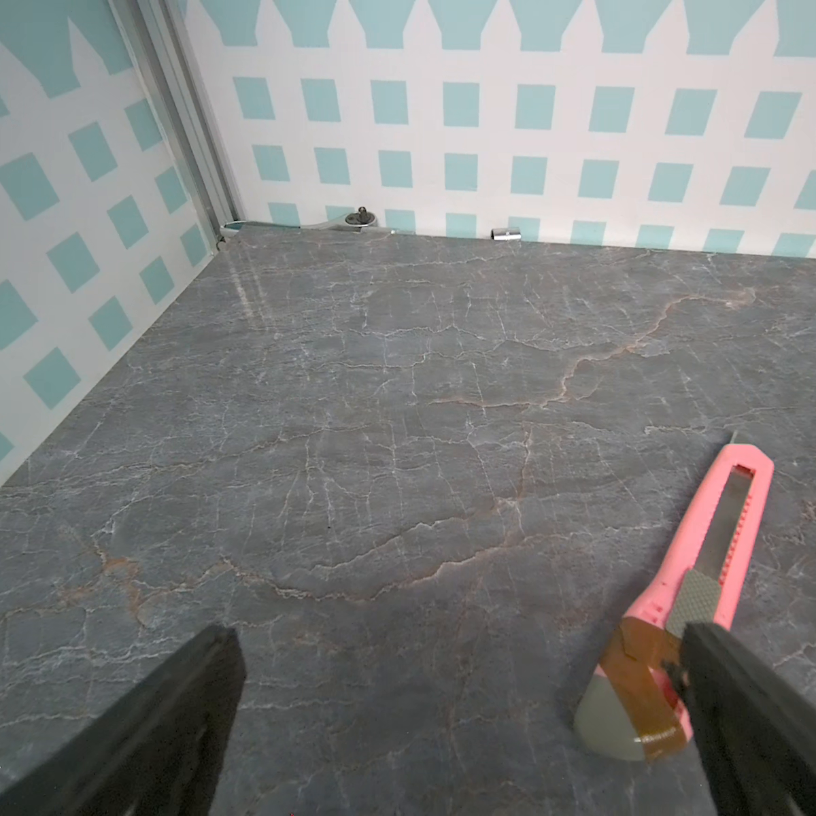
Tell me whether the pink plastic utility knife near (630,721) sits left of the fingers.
no
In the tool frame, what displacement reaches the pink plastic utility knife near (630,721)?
0.060 m to the right, 0.070 m down and 0.027 m forward
